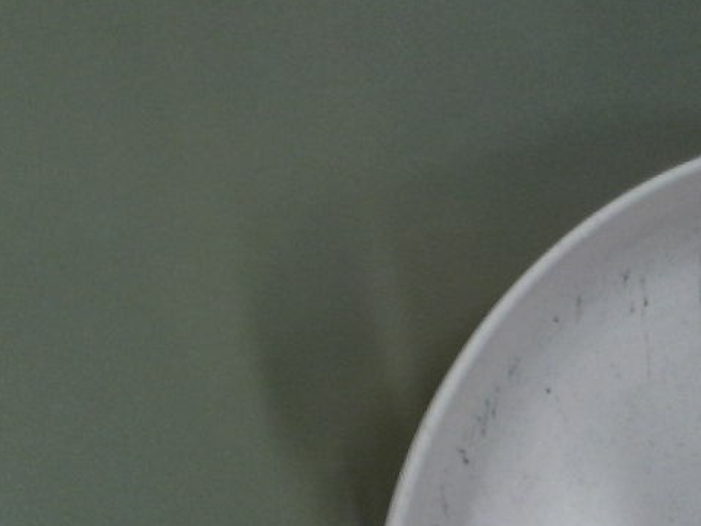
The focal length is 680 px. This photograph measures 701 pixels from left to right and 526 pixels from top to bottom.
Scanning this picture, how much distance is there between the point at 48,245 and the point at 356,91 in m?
0.079

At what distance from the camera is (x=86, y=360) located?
0.151m

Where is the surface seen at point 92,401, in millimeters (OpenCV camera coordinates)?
(-59, 32, 151)

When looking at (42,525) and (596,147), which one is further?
(596,147)

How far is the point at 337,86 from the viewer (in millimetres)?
162

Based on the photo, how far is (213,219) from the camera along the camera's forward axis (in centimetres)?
15.7

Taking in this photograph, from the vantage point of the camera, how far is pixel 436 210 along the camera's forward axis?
16.7 centimetres

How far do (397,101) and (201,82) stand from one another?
0.151 feet

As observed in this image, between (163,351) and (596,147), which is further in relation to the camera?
(596,147)

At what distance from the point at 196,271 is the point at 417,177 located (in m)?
0.058

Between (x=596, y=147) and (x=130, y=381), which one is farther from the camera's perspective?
(x=596, y=147)

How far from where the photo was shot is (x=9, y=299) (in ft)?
0.485

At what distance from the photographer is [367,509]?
0.537 feet

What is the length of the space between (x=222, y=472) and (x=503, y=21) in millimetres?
128

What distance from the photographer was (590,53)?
17.5 centimetres

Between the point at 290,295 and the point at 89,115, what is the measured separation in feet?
0.198

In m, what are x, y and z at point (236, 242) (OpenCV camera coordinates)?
(-0.026, -0.005, 0.158)

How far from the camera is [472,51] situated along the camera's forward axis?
6.63 inches

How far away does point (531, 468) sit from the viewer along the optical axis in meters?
0.162

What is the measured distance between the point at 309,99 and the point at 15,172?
2.67 inches

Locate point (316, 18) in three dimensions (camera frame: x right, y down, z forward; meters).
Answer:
(-0.008, -0.057, 0.161)
